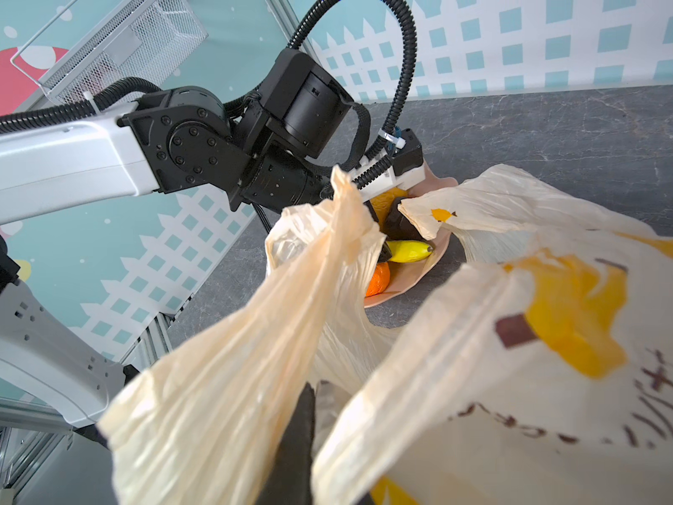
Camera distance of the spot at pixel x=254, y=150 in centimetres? 24.0 cm
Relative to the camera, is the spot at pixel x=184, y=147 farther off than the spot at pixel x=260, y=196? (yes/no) no
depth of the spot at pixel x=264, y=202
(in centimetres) 26.5 cm
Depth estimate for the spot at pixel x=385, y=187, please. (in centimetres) 29.0 cm
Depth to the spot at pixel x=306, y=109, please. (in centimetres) 23.0 cm
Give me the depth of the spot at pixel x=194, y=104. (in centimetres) 19.5 cm
